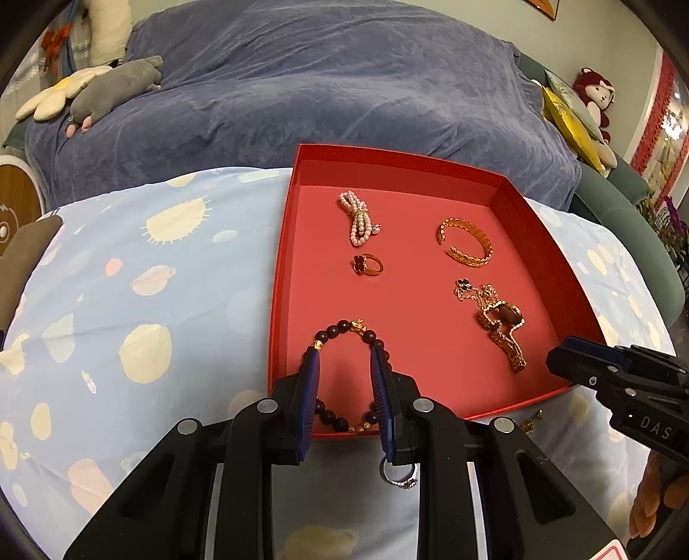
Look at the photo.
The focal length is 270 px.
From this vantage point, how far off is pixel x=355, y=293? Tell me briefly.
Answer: Close to 19.2 cm.
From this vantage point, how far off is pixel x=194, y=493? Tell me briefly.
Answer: Close to 4.4 cm.
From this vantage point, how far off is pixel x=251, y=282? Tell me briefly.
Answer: Close to 18.5 cm.
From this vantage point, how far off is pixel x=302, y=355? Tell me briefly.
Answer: Close to 15.8 cm.
